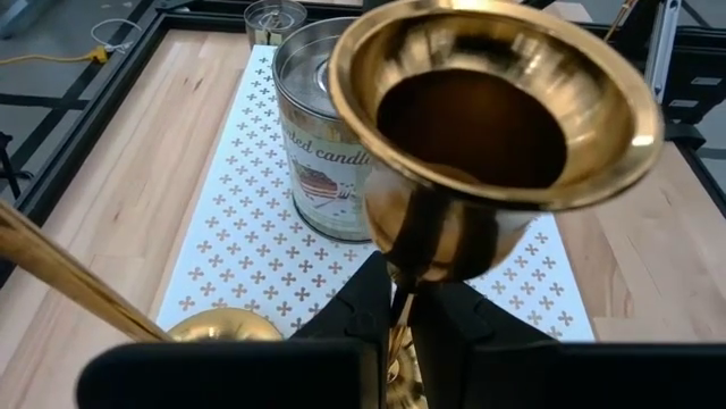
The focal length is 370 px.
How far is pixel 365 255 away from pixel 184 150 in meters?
0.31

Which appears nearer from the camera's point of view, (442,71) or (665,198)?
(442,71)

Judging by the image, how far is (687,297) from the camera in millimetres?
353

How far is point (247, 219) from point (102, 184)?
0.28 metres

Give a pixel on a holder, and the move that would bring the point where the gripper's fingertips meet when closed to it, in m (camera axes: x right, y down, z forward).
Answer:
[488, 135], offset (0.018, -0.035, -0.027)

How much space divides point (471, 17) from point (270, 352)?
0.07 meters

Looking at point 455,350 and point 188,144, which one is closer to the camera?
point 455,350

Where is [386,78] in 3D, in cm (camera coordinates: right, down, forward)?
(0.4, -2.7, 7.5)

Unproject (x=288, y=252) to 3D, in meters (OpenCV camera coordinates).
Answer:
(-0.043, 0.024, 0.202)

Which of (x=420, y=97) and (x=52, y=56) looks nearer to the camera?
(x=420, y=97)

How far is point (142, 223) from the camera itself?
0.36 meters

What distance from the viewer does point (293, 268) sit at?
19.7 centimetres

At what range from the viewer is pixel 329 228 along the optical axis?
7.90 inches

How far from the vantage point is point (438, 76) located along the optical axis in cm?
8.1

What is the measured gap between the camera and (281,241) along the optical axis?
0.677ft

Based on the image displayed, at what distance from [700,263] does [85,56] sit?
98.71 inches

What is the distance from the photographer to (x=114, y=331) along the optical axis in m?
0.30

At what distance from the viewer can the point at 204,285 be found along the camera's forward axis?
188 millimetres
